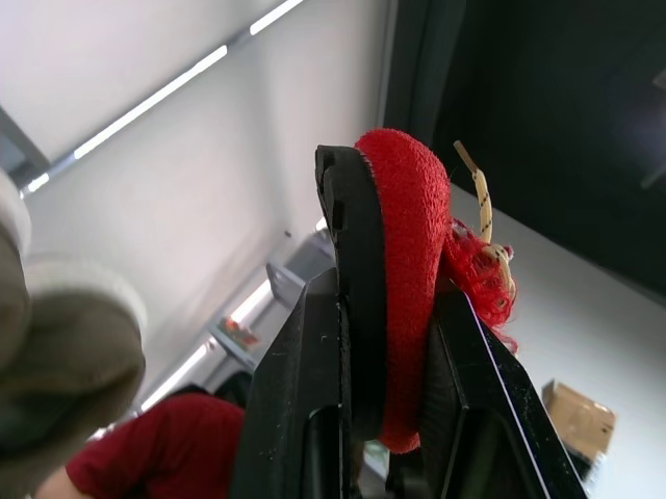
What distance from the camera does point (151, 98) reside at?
3.540ft

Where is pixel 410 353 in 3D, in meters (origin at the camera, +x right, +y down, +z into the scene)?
(0.013, 0.019, 0.074)

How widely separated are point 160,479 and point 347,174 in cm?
99.1

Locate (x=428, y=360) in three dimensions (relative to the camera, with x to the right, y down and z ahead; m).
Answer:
(0.016, 0.020, 0.073)

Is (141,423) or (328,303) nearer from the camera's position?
(328,303)

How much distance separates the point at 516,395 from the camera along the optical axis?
0.063m

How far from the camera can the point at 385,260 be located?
0.251 ft

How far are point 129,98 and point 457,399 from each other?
1185mm

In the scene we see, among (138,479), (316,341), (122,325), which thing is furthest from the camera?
(138,479)

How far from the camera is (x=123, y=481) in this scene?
84.0cm

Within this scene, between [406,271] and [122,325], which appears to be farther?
[122,325]

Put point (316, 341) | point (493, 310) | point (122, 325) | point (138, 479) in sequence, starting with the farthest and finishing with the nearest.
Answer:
point (138, 479) → point (122, 325) → point (493, 310) → point (316, 341)

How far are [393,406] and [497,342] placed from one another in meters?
0.023

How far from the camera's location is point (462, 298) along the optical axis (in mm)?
77

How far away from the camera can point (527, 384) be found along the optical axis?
0.065 metres

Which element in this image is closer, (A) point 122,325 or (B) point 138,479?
(A) point 122,325

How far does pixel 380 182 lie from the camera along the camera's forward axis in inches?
3.21

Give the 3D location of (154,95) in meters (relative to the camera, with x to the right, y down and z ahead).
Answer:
(-0.486, -0.407, 1.083)

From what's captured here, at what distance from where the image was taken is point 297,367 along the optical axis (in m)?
0.063

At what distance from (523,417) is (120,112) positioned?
3.906ft

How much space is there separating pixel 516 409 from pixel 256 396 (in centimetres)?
3.9

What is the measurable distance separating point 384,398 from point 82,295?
0.535 feet

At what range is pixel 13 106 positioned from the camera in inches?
32.72
